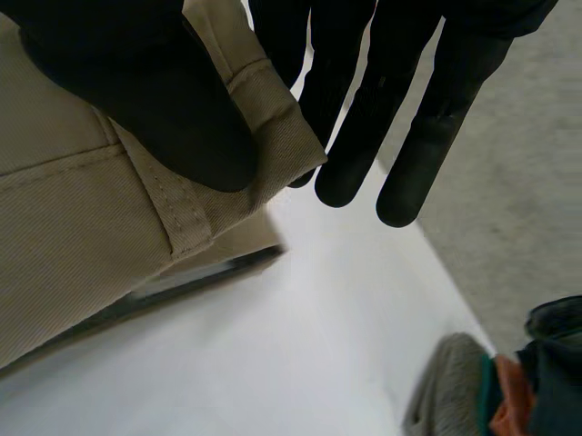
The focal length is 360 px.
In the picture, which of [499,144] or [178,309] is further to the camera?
[499,144]

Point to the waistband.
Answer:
(55, 218)

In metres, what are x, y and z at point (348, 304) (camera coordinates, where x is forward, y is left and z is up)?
(0.333, -0.056, -0.083)

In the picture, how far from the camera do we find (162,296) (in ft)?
0.65

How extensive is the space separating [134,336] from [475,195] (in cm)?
58.2

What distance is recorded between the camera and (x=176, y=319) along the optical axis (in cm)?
19.8

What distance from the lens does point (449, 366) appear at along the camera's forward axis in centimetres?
36.1

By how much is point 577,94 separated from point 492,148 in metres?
0.13

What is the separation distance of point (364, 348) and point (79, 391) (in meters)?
0.23

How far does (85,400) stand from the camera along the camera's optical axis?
14.9 centimetres

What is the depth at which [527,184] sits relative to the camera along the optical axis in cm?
55.9

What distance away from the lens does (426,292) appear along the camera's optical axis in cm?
51.1

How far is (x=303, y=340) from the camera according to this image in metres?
0.26

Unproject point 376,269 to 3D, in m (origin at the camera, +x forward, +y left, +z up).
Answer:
(0.415, -0.103, -0.063)

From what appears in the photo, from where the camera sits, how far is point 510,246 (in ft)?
1.94

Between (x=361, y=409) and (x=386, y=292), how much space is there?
158 millimetres

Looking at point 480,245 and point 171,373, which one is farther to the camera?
point 480,245
